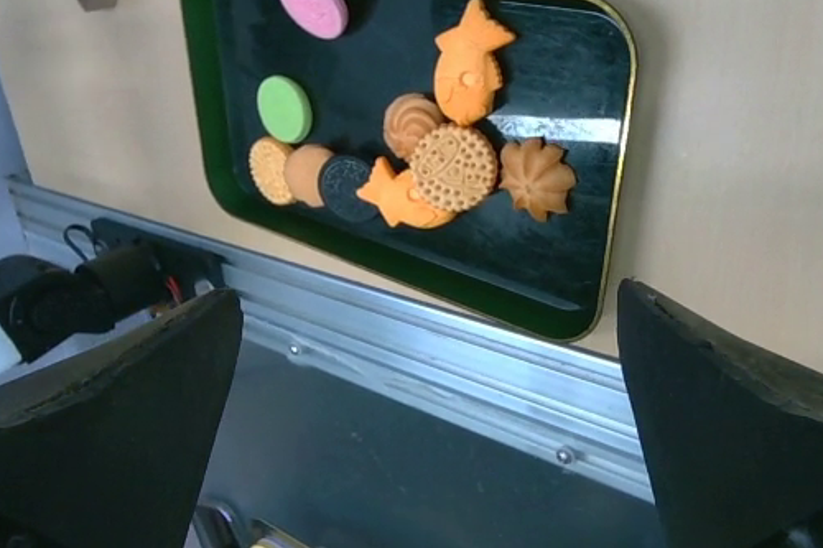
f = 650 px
**Tell me the sideways distance I'd have to cover to line up with the small assorted cookies @ (455, 165). Tell me briefly.**
Close to 0.009 metres right.

**side-to-side offset of the black gold-rimmed tray @ (576, 78) from fingertips
Tell me briefly.**
For the black gold-rimmed tray @ (576, 78): 0.067 metres right.

**Along the tool's pointing axis, how far past the tip is the black gold-rimmed tray @ (576, 78)? Tell me briefly.**
0.170 metres in the pointing direction.

**Quick one: depth of the small assorted cookies @ (455, 165)? Tell me briefly.**
It's about 0.350 metres away.

